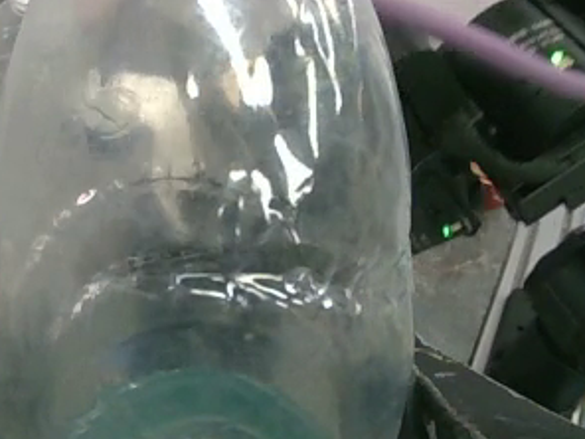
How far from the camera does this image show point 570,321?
1.760 feet

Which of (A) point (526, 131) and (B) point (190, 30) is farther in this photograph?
(A) point (526, 131)

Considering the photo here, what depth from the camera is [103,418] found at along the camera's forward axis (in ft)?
0.250

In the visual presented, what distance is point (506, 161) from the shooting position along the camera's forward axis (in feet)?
1.022

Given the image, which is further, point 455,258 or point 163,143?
point 455,258

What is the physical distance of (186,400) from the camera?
0.251ft

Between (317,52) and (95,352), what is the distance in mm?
38

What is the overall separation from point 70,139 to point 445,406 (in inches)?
2.07

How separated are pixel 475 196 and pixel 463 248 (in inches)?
16.19

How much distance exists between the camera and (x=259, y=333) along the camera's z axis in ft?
0.253

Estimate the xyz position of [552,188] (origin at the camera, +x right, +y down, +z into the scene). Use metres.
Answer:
(0.099, -0.012, 0.310)

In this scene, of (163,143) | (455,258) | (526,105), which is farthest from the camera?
(455,258)

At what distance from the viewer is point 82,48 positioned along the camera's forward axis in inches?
3.03

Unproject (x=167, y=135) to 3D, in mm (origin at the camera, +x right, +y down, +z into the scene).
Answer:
(-12, -8, 75)

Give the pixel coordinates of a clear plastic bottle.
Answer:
(192,190)

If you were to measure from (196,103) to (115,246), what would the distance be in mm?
16

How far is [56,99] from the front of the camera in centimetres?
7.8

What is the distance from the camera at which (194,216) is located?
75 mm
